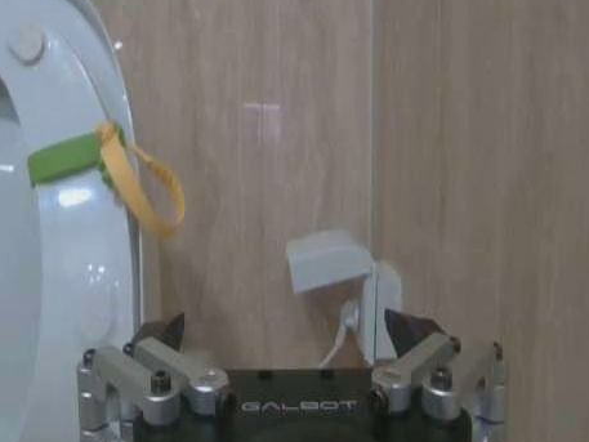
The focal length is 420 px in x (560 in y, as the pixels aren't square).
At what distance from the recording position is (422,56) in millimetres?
538

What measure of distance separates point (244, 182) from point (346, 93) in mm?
213

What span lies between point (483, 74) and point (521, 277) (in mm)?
149

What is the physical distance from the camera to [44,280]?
346mm

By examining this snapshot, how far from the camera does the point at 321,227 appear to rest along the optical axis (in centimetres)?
74.6

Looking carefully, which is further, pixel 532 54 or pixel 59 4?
pixel 59 4

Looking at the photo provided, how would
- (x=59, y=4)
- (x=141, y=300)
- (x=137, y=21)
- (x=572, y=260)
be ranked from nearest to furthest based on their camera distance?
(x=572, y=260) < (x=141, y=300) < (x=59, y=4) < (x=137, y=21)

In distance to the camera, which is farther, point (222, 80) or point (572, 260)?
point (222, 80)

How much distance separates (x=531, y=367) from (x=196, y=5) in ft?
2.02

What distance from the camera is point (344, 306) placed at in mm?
646

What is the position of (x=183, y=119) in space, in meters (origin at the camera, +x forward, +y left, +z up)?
(0.702, 0.189, 0.130)

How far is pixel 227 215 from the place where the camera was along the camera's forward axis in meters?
0.73

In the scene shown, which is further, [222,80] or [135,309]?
[222,80]

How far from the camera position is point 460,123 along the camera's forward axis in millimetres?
446

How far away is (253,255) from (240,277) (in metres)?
0.04

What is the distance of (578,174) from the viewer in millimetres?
295

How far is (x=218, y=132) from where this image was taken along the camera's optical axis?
71.4 centimetres

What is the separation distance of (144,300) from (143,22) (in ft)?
1.52

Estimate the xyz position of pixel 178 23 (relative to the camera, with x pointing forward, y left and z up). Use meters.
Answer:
(0.692, 0.196, 0.251)

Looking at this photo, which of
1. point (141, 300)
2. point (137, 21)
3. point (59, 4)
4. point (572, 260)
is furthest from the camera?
point (137, 21)

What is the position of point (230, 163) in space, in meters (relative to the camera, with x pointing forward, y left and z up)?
(0.721, 0.111, 0.075)

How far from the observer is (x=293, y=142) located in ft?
2.40

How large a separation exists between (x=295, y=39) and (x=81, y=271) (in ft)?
1.62
